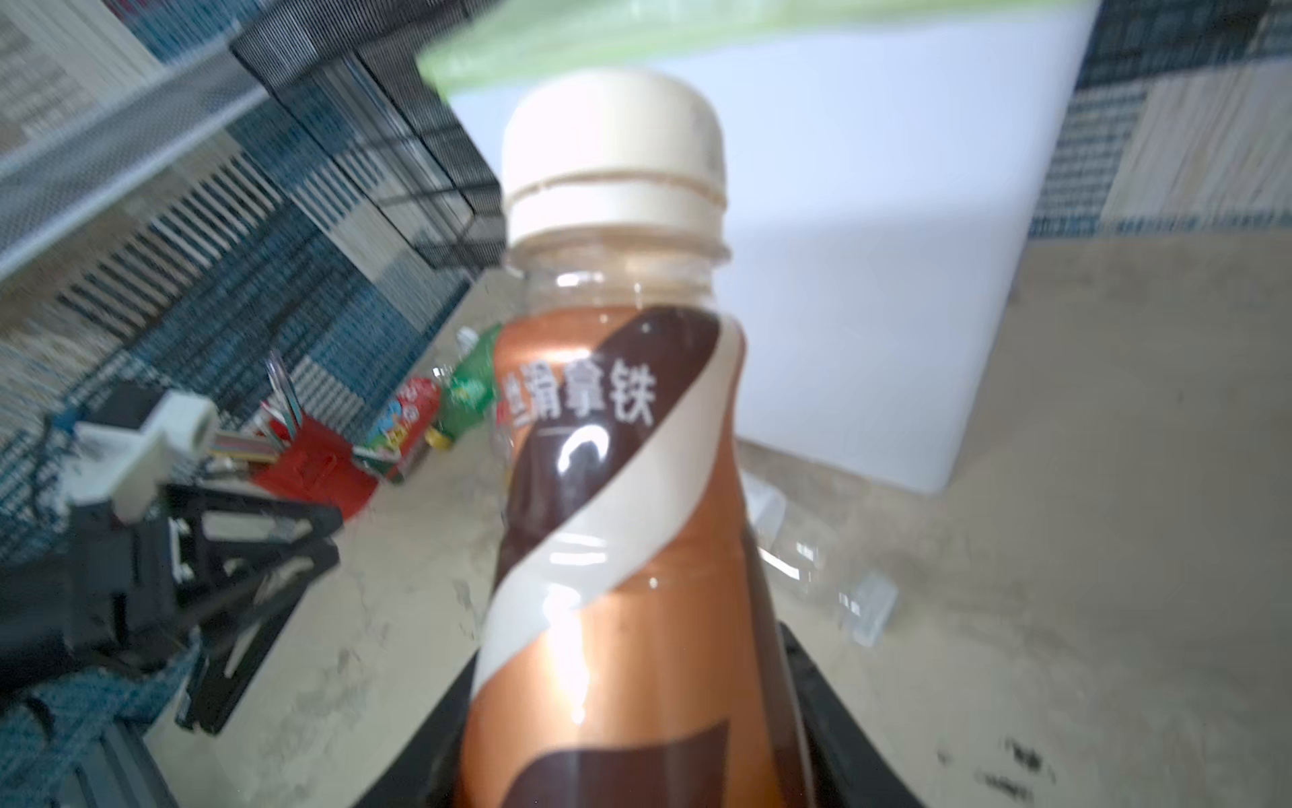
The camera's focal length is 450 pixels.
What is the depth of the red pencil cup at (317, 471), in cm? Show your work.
Real size ≈ 10.9 cm
Edges: (284, 451), (366, 502)
Apparent size = sqrt((366 - 284)^2 + (502 - 451)^2) = 97 px
Distance from the camera = focal length * real size / apparent size = 450 * 10.9 / 97 = 50.6 cm
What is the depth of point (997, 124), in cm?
14.0
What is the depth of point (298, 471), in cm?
50.4
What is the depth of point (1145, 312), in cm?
34.6
